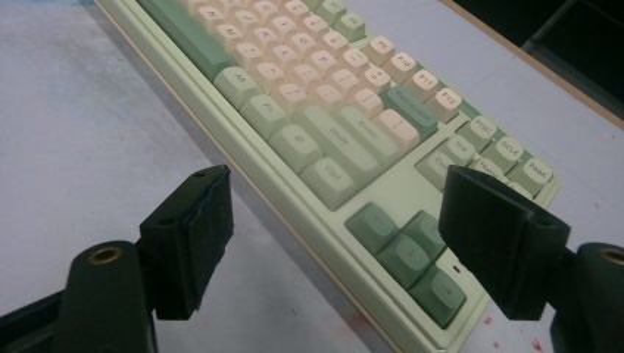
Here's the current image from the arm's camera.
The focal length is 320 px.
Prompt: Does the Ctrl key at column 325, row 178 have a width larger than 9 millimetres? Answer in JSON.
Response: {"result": true}

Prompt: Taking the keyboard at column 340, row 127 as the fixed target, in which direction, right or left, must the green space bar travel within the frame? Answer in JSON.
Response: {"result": "right"}

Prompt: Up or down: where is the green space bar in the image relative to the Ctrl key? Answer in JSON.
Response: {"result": "up"}

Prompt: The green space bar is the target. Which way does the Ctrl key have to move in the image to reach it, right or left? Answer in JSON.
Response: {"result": "left"}

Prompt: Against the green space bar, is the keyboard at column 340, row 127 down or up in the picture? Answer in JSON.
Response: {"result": "down"}

